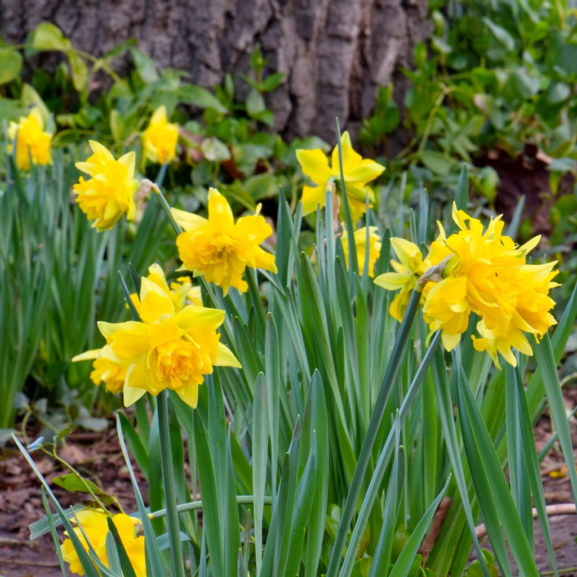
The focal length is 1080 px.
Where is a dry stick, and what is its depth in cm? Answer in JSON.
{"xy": [435, 527], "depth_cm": 81.0}
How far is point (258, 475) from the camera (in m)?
0.688
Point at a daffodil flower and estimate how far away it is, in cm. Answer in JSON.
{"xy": [166, 346], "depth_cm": 59.7}
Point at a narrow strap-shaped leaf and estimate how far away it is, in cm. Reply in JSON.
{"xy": [259, 459], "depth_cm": 68.4}
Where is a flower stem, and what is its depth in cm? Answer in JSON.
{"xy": [167, 209], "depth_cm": 74.9}
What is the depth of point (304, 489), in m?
0.679
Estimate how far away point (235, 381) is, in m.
0.819
